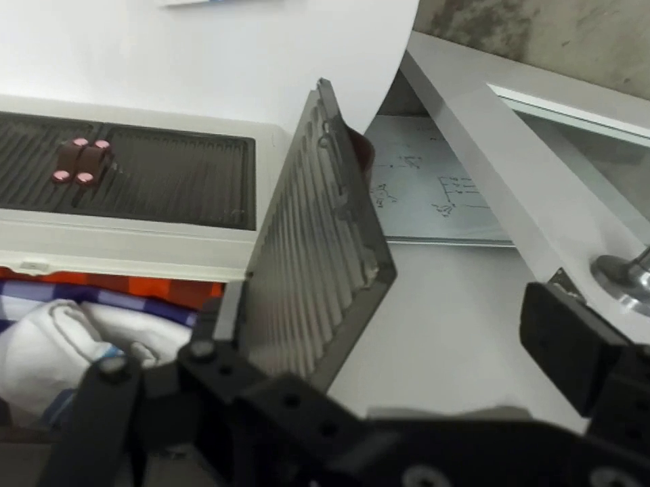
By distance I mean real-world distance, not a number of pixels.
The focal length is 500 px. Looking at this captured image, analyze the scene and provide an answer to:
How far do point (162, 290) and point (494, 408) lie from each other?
51.1cm

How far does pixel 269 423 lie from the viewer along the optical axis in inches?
3.44

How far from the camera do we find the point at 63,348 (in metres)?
0.425

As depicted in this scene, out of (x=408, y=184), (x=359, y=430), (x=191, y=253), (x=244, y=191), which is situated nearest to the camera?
(x=359, y=430)

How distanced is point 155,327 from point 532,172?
1.843 feet

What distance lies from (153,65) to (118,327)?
13.73 inches

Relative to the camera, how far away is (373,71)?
653 mm

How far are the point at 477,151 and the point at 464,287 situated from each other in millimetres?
267

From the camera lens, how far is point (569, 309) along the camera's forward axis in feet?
0.469

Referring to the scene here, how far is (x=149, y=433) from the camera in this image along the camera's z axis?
10.7cm

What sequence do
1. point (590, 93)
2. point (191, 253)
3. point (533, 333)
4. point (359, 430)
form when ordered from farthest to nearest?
point (590, 93) > point (191, 253) > point (533, 333) > point (359, 430)

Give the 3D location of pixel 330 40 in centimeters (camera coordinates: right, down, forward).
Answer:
(0.6, -25.4, 62.2)

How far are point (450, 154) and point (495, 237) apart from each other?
12.78 inches

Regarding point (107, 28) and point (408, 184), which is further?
point (408, 184)

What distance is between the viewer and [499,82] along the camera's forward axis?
3.814 feet

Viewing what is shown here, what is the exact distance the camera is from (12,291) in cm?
42.8

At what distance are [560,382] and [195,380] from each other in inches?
4.01

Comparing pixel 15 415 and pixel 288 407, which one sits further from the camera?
pixel 15 415

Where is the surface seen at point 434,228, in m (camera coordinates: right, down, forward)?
(0.219, -0.029, 1.021)

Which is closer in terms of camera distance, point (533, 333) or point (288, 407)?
point (288, 407)

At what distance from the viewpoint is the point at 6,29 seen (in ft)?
1.878

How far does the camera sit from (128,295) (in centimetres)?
44.8

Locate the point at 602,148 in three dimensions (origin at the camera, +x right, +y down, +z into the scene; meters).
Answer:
(0.658, -0.226, 1.235)
